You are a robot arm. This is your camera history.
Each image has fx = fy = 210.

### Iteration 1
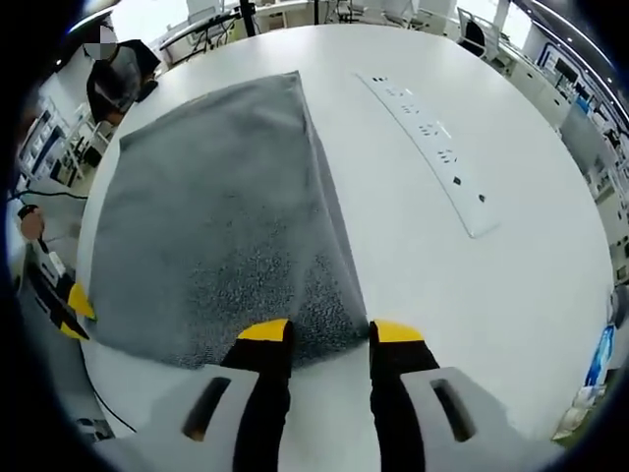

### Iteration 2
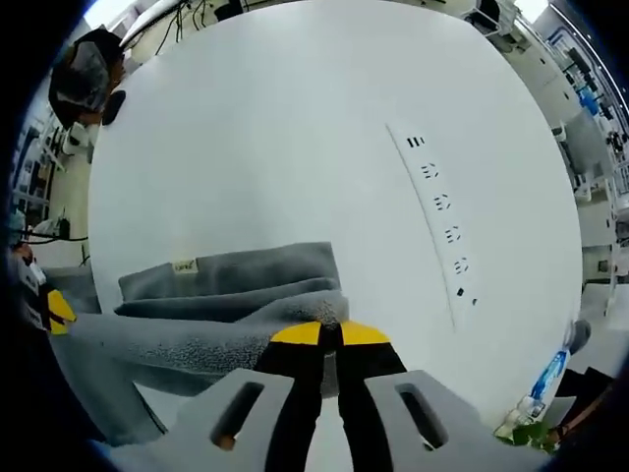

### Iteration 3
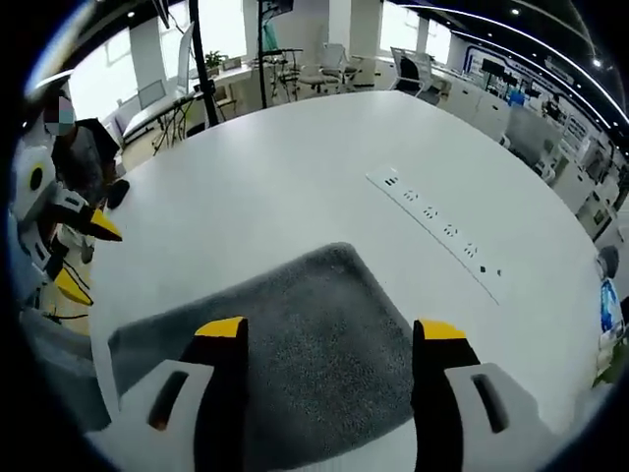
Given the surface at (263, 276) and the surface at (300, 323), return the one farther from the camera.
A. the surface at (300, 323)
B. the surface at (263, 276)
B. the surface at (263, 276)
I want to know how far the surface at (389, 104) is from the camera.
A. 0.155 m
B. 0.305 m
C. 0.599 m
C. 0.599 m
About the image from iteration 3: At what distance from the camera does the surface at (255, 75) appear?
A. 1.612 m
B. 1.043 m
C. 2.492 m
A. 1.612 m
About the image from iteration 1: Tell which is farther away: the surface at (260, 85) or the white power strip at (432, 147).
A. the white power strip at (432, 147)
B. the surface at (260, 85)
B. the surface at (260, 85)
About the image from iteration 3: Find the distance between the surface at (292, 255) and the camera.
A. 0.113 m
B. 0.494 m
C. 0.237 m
C. 0.237 m
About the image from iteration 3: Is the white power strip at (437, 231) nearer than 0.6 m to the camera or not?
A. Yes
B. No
A. Yes
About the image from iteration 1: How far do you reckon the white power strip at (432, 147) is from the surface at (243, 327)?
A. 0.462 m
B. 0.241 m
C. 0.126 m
B. 0.241 m
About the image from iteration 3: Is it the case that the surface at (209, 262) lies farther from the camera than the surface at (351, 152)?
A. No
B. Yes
A. No
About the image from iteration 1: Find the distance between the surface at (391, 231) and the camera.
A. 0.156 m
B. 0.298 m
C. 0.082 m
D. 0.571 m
A. 0.156 m
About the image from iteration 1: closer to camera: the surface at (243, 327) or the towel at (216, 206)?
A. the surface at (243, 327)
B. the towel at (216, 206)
A. the surface at (243, 327)
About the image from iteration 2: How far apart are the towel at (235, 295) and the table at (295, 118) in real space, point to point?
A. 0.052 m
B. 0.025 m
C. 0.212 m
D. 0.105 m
C. 0.212 m
